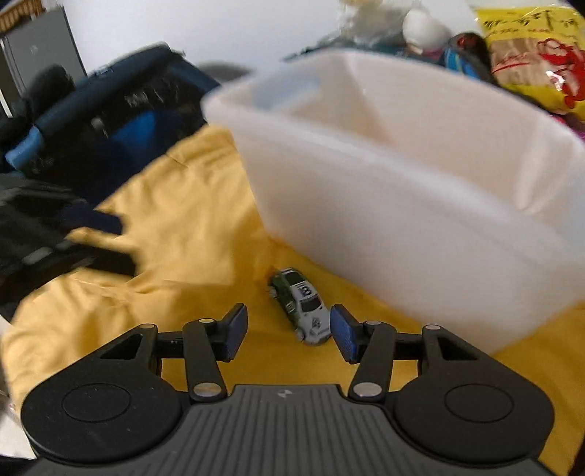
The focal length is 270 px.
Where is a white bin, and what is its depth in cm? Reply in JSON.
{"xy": [427, 185], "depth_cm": 9.6}
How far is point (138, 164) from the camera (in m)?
0.529
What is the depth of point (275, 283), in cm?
20.6
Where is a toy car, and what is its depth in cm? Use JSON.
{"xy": [297, 296], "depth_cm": 19.2}
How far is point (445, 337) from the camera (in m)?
0.077
